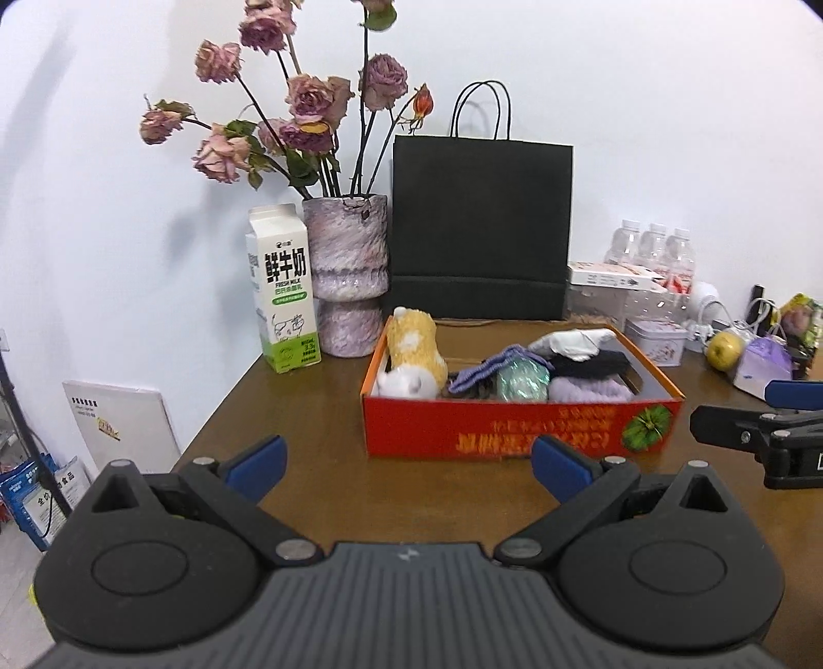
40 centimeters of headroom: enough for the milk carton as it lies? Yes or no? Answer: Yes
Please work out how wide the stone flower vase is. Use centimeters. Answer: 11.0
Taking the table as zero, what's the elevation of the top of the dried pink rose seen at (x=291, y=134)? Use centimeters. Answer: 32.9
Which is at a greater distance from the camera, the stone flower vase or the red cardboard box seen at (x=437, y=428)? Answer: stone flower vase
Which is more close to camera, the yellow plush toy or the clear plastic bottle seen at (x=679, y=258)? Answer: yellow plush toy
